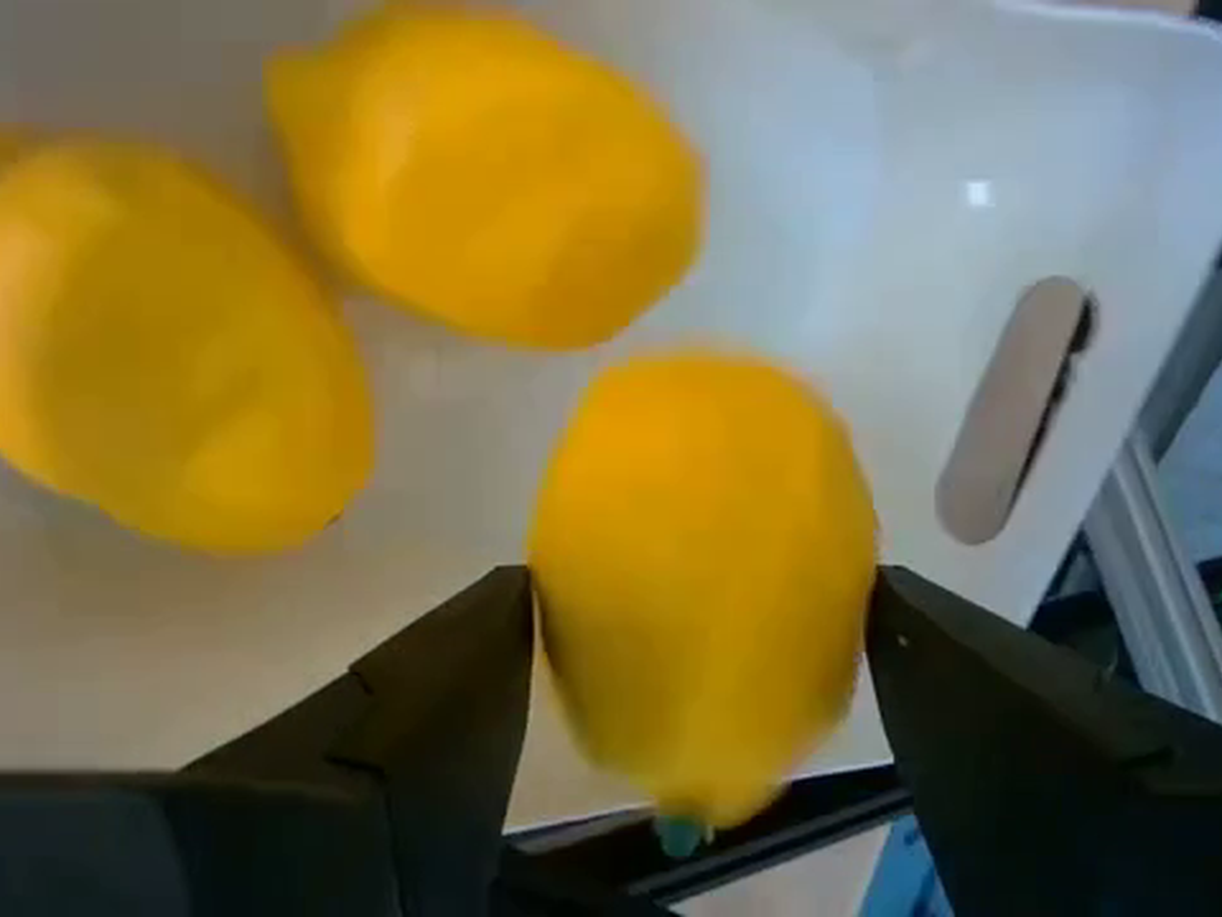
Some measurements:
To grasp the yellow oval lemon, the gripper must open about 0.043 m.
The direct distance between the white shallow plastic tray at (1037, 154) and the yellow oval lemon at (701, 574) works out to 0.104 m.
